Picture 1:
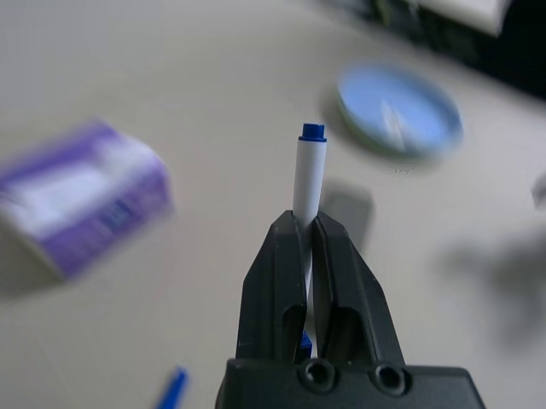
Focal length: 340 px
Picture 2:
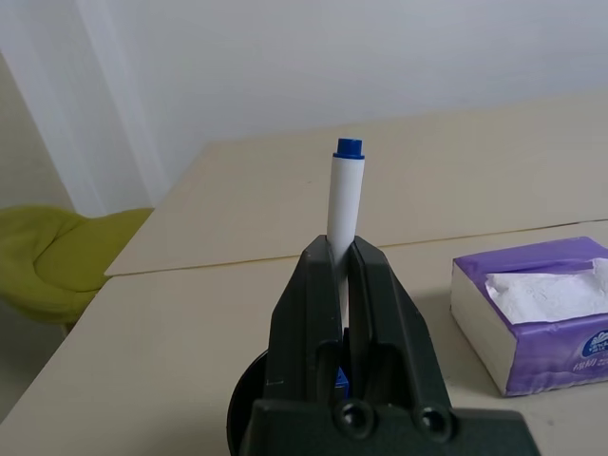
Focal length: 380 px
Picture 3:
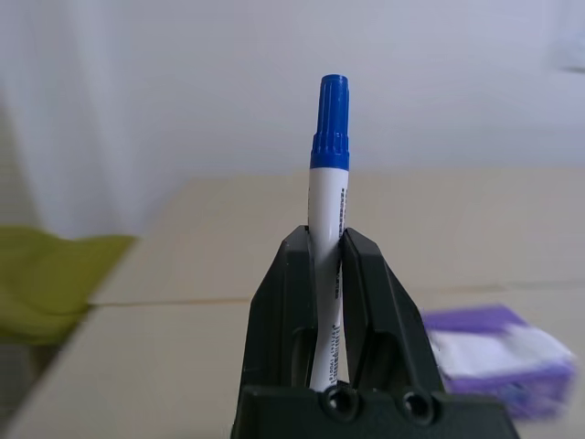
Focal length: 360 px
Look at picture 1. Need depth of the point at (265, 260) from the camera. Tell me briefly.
9.9 cm, roughly.
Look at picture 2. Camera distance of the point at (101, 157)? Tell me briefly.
Close to 118.0 cm.
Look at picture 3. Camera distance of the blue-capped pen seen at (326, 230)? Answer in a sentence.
It's about 12.2 cm away.
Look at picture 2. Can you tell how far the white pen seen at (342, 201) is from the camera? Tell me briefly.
Looks like 11.9 cm.
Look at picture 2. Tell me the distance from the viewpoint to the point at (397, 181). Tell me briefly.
Somewhere near 54.7 cm.
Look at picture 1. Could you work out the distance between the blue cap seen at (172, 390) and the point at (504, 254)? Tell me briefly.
Close to 37.7 cm.
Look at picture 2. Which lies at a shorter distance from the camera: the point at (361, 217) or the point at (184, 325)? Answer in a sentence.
The point at (184, 325) is nearer the lens.
